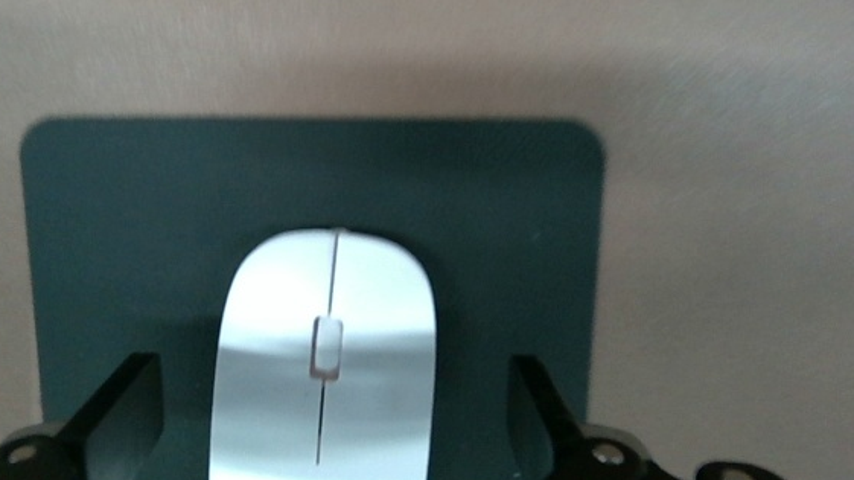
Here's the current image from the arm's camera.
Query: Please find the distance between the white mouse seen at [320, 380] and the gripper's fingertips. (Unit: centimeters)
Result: About 0.9 cm straight-line.
